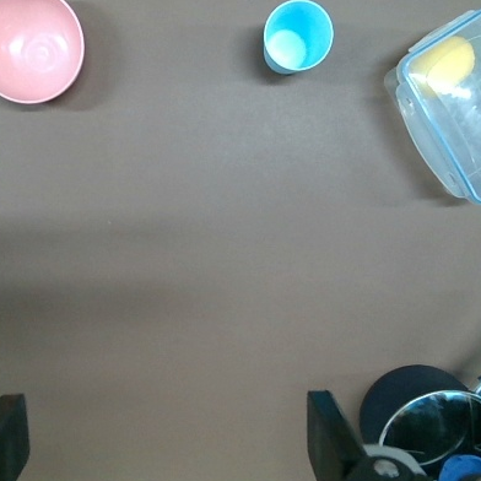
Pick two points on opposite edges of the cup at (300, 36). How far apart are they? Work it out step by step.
Real size ≈ 8.4 cm
Edges: (264, 36), (333, 36)
Size in the image = 333 − 264 = 69 px
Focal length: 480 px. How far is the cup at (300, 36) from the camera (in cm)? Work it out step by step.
Distance = focal length × real size / size in the image = 480 × 8.4 / 69 = 58.4 cm
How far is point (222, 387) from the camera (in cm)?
65.8
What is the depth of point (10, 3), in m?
0.557
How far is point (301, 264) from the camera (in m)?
0.632
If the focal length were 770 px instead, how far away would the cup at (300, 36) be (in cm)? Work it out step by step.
Distance = focal length × real size / size in the image = 770 × 8.4 / 69 = 93.7 cm
